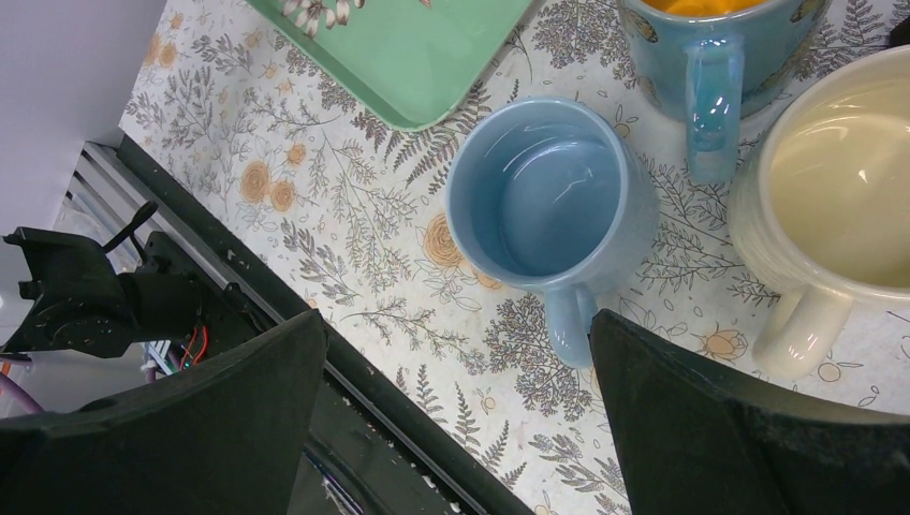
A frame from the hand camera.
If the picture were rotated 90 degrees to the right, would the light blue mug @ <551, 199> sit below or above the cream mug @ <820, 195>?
above
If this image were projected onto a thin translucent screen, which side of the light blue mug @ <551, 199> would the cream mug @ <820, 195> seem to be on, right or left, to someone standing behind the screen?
left
